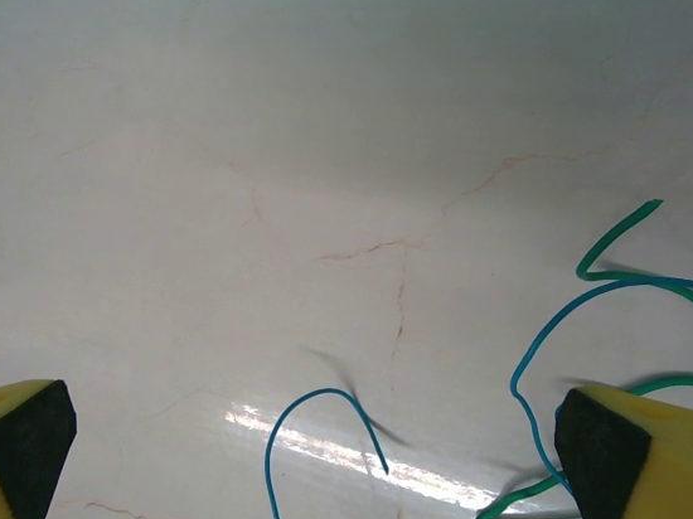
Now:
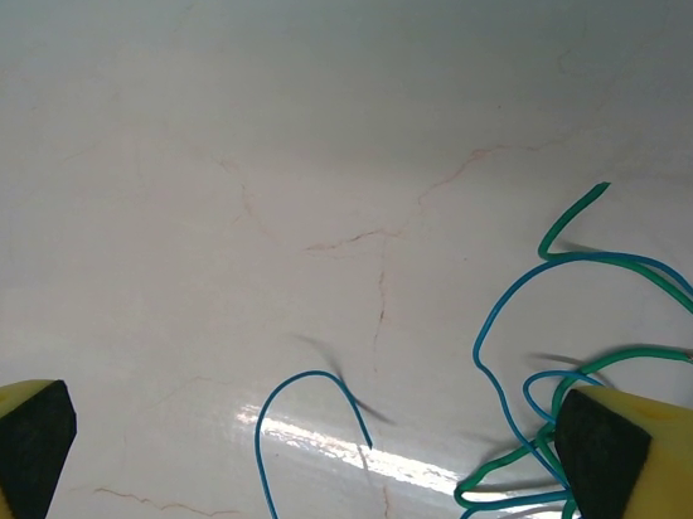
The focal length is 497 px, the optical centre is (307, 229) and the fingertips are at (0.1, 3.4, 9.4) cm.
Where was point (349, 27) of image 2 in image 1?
[370, 26]
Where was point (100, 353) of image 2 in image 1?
[95, 359]
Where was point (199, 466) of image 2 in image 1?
[200, 484]
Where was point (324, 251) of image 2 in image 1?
[339, 260]
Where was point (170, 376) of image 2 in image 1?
[171, 386]
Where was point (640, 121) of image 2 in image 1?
out of view
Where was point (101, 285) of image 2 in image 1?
[98, 287]
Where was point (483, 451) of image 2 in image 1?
[507, 478]
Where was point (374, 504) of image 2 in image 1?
out of view
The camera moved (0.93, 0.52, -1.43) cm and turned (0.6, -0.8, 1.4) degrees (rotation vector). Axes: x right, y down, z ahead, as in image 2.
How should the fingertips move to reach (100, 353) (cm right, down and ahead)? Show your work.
Same point in image 1: (95, 359)
Lens distortion: small
Corrected for the turn = (95, 359) rotated by (-0.6, 0.8, -1.4) degrees = (106, 369)
Disparity in y = 369 - 353 = 16 px
Pixels from centre = 369 - 229 = 140 px
Depth = (focal length * move down - pixels from centre * move ahead) / disparity = (497 * 0.52 - 140 * (-1.43)) / 16 = (258.44 - (-200.2)) / 16 = 458.64 / 16 = 28.7 cm
Right of the camera = (x - centre x) * depth / focal length = (100 - 307) * 28.7 / 497 = -12.0 cm
Down from the camera = (y - centre y) * depth / focal length = (353 - 229) * 28.7 / 497 = 7.2 cm
Offset = (right, down, depth) - fingertips = (-12.0, 7.2, 28.7) - (0.1, 3.4, 9.4) = (-12.1, 3.8, 19.3) cm
Between the fingers? no
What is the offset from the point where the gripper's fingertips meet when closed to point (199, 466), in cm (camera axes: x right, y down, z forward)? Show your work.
Same point in image 1: (200, 484)
Lens distortion: small
Corrected for the turn = (200, 484) rotated by (-0.6, 0.8, -1.4) degrees = (213, 492)
Disparity in y = 492 - 466 = 26 px
Pixels from centre = 492 - 229 = 263 px
Depth = (focal length * move down - pixels from centre * move ahead) / disparity = (497 * 0.52 - 263 * (-1.43)) / 26 = (258.44 - (-376.09)) / 26 = 634.53 / 26 = 24.4 cm
Right of the camera ≈ -5.3 cm
Down from the camera ≈ 11.8 cm
Offset = (right, down, depth) - fingertips = (-5.3, 11.8, 24.4) - (0.1, 3.4, 9.4) = (-5.4, 8.4, 15.0) cm
Between the fingers? no
